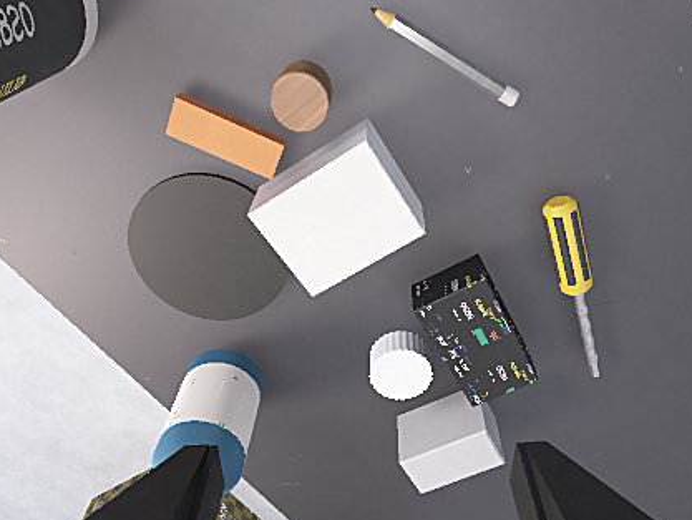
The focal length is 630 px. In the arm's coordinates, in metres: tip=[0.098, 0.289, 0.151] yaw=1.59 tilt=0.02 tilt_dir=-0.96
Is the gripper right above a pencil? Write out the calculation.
Pencil: at (447, 57)
Spot straight below the gripper: (374, 173)
Offset right in the image ~ 0.036 m
Offset up in the image ~ 0.047 m
Image right, in the arm's axes = (cos(yaw), sin(yaw)) = (cos(1.59), sin(1.59)) = (-0.019, 1.000)
Image up, in the arm's axes = (-sin(yaw), cos(yaw)) = (-1.000, -0.019)
Move = offset right * image right + offset up * image up = 0.036 * (-0.019, 1.000) + 0.047 * (-1.000, -0.019) = (-0.048, 0.035) m
Target = tip + move = (0.098, 0.289) + (-0.048, 0.035) = (0.050, 0.324) m
Distance to move = sqrt((-0.048)**2 + 0.035**2) = 0.059 m
Lined up (within 0.02 m)? 0.059 >= 0.02, so no
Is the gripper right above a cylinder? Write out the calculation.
Cylinder: at (301, 97)
Spot straight below the gripper: (374, 173)
Offset right in the image ~ -0.035 m
Offset up in the image ~ 0.033 m
Image right, in the arm's axes = (cos(yaw), sin(yaw)) = (cos(1.59), sin(1.59)) = (-0.019, 1.000)
Image up, in the arm's axes = (-sin(yaw), cos(yaw)) = (-1.000, -0.019)
Move = offset right * image right + offset up * image up = -0.035 * (-0.019, 1.000) + 0.033 * (-1.000, -0.019) = (-0.032, -0.036) m
Target = tip + move = (0.098, 0.289) + (-0.032, -0.036) = (0.066, 0.253) m
Distance to move = sqrt((-0.032)**2 + (-0.036)**2) = 0.048 m
Lined up (within 0.02 m)? 0.048 >= 0.02, so no
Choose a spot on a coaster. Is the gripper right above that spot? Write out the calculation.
Coaster: at (204, 248)
Spot straight below the gripper: (374, 173)
Offset right in the image ~ -0.100 m
Offset up in the image ~ -0.059 m
Image right, in the arm's axes = (cos(yaw), sin(yaw)) = (cos(1.59), sin(1.59)) = (-0.019, 1.000)
Image up, in the arm's axes = (-sin(yaw), cos(yaw)) = (-1.000, -0.019)
Move = offset right * image right + offset up * image up = -0.100 * (-0.019, 1.000) + (-0.059) * (-1.000, -0.019) = (0.061, -0.099) m
Target = tip + move = (0.098, 0.289) + (0.061, -0.099) = (0.159, 0.190) m
Distance to move = sqrt(0.061**2 + (-0.099)**2) = 0.116 m
Lined up (within 0.02 m)? 0.116 >= 0.02, so no
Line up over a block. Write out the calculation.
Block: at (224, 135)
Spot straight below the gripper: (374, 173)
Offset right in the image ~ -0.078 m
Offset up in the image ~ 0.008 m
Image right, in the arm's axes = (cos(yaw), sin(yaw)) = (cos(1.59), sin(1.59)) = (-0.019, 1.000)
Image up, in the arm's axes = (-sin(yaw), cos(yaw)) = (-1.000, -0.019)
Move = offset right * image right + offset up * image up = -0.078 * (-0.019, 1.000) + 0.008 * (-1.000, -0.019) = (-0.007, -0.078) m
Target = tip + move = (0.098, 0.289) + (-0.007, -0.078) = (0.091, 0.211) m
Distance to move = sqrt((-0.007)**2 + (-0.078)**2) = 0.078 m
Lined up before moving (within 0.02 m)? 0.078 >= 0.02, so no
